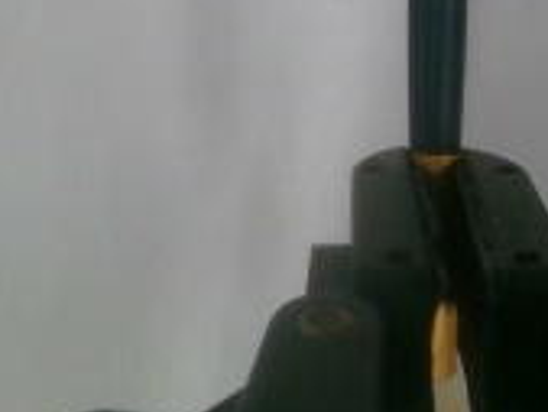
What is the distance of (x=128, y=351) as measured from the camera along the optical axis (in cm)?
16.3

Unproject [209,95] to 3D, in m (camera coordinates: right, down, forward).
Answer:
(-0.013, -0.024, 0.155)

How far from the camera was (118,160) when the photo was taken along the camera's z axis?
158 millimetres

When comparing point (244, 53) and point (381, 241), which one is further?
point (244, 53)

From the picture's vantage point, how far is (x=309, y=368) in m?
0.062

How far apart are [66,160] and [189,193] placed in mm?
27

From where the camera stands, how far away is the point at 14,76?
0.158m

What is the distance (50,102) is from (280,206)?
0.054m

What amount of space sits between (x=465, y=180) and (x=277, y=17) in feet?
0.258

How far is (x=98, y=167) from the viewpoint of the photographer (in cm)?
15.8

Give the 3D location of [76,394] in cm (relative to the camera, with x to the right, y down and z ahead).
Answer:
(-4.3, 4.1, 16.5)

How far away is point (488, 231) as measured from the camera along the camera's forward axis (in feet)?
0.255

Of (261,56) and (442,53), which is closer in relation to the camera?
(442,53)

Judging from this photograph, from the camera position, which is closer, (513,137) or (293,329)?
(293,329)

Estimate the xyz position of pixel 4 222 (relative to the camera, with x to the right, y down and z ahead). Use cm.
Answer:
(-5.7, 0.3, 16.1)

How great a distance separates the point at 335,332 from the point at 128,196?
101 mm

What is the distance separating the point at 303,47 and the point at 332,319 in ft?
0.314

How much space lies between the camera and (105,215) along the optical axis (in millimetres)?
160

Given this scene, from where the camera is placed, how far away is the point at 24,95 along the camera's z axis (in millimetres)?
158

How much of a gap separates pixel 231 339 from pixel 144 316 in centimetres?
2.0

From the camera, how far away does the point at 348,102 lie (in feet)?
0.500
